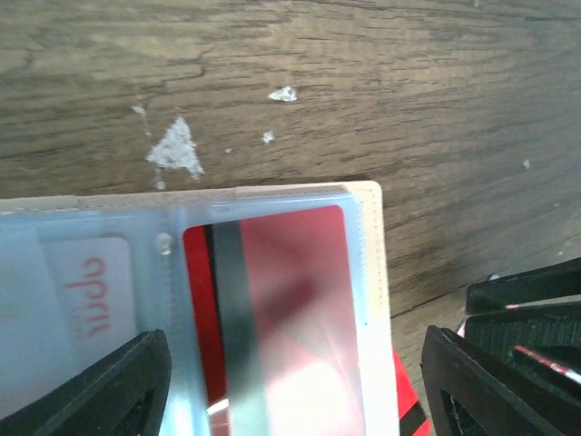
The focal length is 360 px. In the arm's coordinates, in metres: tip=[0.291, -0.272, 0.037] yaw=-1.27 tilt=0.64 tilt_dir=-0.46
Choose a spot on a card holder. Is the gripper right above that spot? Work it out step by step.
Card holder: at (371, 273)
Going straight down, the gripper lands at: (270, 333)
Offset right in the picture ≈ 0.042 m
Offset up in the picture ≈ 0.015 m
Picture right, in the arm's axes = (cos(yaw), sin(yaw)) = (cos(-1.27), sin(-1.27)) = (0.296, -0.955)
Picture up, in the arm's axes = (-sin(yaw), cos(yaw)) = (0.955, 0.296)
Move = offset right * picture right + offset up * picture up = 0.042 * (0.296, -0.955) + 0.015 * (0.955, 0.296) = (0.027, -0.036) m
Target = tip + move = (0.291, -0.272) + (0.027, -0.036) = (0.318, -0.308) m
Length of the move = sqrt(0.027^2 + (-0.036)^2) = 0.045 m
Lined up (within 0.02 m)? 0.045 >= 0.02, so no
